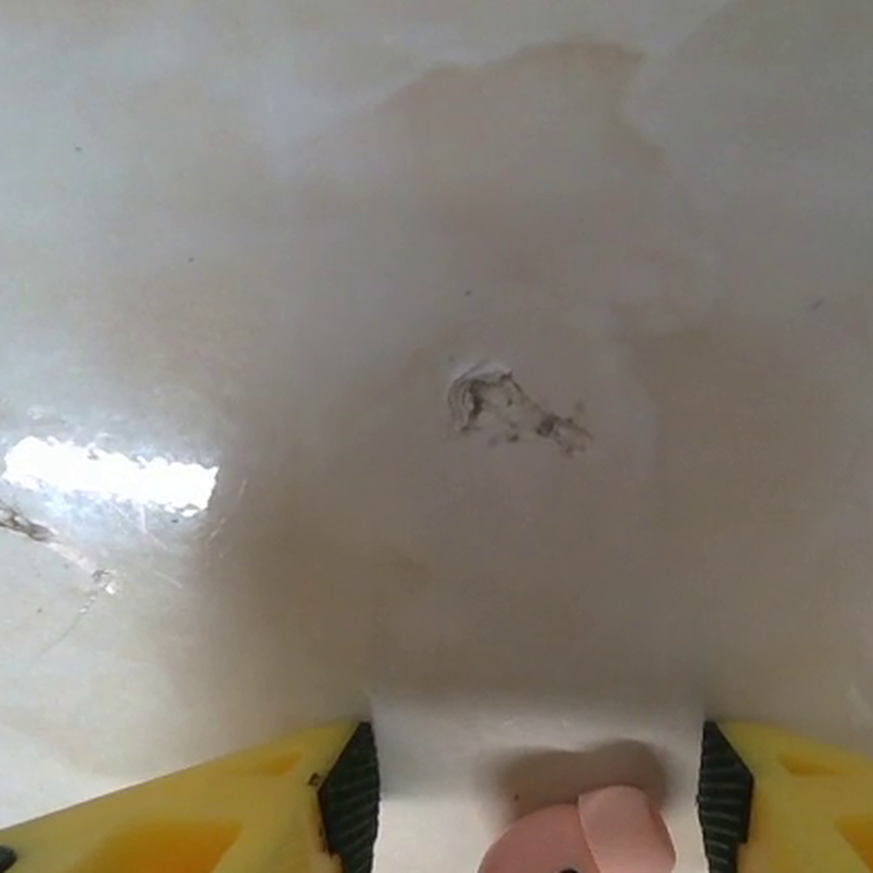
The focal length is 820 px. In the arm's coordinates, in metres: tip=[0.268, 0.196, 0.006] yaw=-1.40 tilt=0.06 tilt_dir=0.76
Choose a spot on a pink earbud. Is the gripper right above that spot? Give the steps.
Pink earbud: at (579, 869)
Going straight down, the gripper lands at: (540, 762)
Error right in the picture ≈ 0.004 m
Error up in the picture ≈ -0.006 m
Picture right, in the arm's axes = (cos(yaw), sin(yaw)) = (cos(-1.40), sin(-1.40)) = (0.170, -0.985)
Picture up, in the arm's axes = (-sin(yaw), cos(yaw)) = (0.985, 0.170)
Move = error right × picture right + error up × picture up = 0.004 × (0.170, -0.985) + (-0.006) × (0.985, 0.170) = (-0.005, -0.005) m
New position = tip + move = (0.268, 0.196) + (-0.005, -0.005) = (0.263, 0.191) m
Distance to move = √((-0.005)² + (-0.005)²) = 0.007 m
Lined up (within 0.02 m)? 0.007 < 0.02, so yes
